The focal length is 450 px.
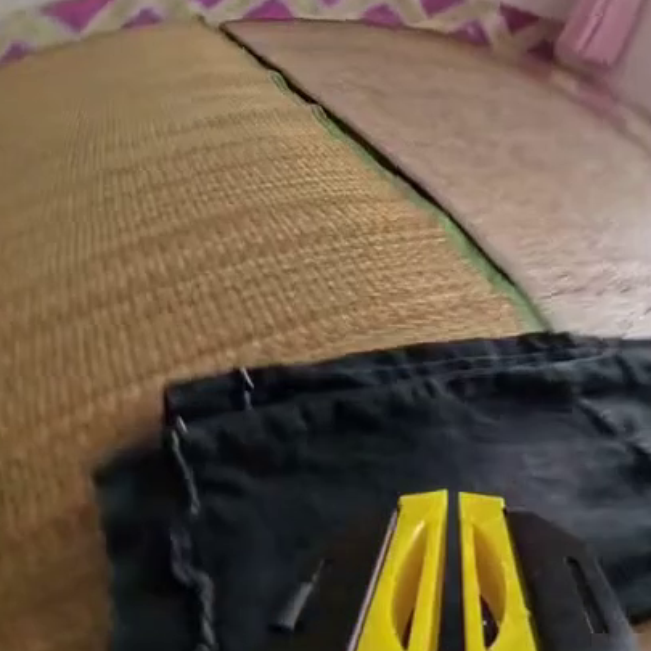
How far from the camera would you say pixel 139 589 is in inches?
8.23

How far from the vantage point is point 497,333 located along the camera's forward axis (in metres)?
0.395

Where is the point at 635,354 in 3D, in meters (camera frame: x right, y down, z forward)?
(0.290, 0.009, 0.370)

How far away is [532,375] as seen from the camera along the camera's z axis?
0.320 meters

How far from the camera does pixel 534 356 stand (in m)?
0.340

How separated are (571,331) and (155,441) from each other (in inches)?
15.16

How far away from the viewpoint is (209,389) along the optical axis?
0.292 m

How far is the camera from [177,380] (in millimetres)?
316

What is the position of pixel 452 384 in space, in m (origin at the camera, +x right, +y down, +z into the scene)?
(0.088, 0.039, 0.309)

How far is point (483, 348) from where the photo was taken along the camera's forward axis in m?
0.339

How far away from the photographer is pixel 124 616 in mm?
199

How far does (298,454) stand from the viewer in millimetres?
266

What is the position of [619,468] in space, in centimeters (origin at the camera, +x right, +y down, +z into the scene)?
(21.7, 9.5, 27.7)

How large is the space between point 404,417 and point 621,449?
0.177 meters
